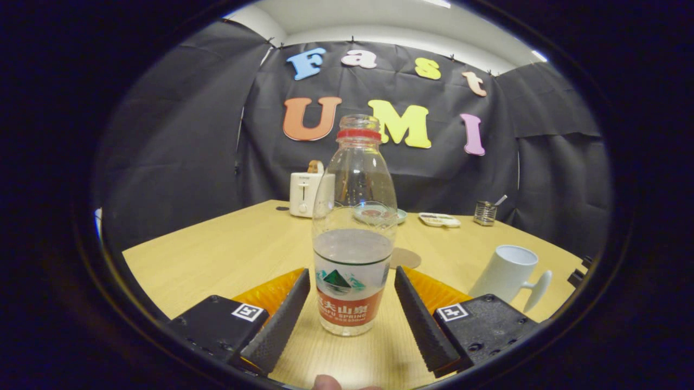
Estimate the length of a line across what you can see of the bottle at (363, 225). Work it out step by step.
Actual size ≈ 6.0 cm
Edge pixels: (312, 225), (397, 225)
Apparent size = 397 − 312 = 85 px
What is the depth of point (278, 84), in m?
0.775
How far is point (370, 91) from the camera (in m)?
0.806
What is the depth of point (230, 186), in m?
0.803
